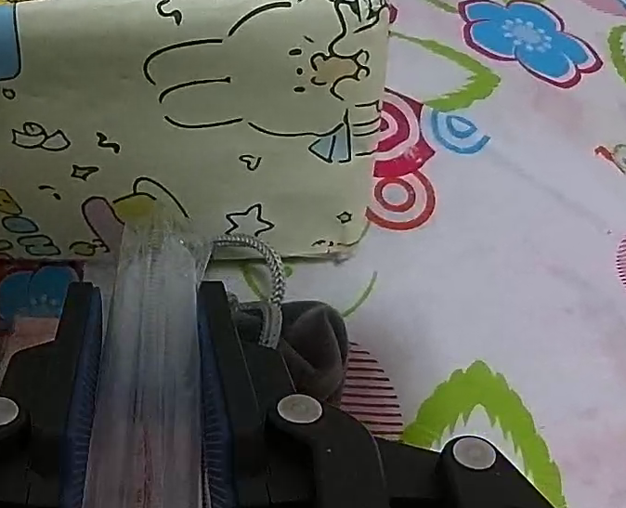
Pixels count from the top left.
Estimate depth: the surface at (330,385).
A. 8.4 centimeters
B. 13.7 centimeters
B. 13.7 centimeters
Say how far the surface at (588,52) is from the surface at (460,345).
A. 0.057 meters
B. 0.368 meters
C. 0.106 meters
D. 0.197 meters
D. 0.197 meters
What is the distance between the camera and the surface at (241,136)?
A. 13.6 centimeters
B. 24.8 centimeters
A. 13.6 centimeters
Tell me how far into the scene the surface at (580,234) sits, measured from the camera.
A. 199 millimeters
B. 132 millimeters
A. 199 millimeters
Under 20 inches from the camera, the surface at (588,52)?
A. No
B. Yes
B. Yes
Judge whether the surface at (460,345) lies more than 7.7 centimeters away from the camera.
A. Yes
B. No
A. Yes
